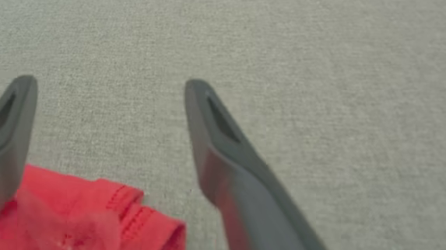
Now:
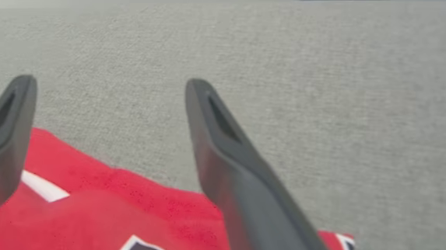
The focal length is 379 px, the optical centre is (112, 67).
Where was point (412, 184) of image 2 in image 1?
[46, 77]
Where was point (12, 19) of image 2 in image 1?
out of view
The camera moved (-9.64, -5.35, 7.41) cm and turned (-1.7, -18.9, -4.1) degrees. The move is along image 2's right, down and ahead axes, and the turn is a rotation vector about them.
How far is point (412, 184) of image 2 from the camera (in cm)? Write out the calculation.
Match in image 1: (46, 77)
Lens distortion: too large to triangulate
Estimated depth ≈ 16.3 cm
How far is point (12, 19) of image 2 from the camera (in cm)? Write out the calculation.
Match in image 1: out of view, so can't triangulate
Estimated depth ≈ 47.8 cm
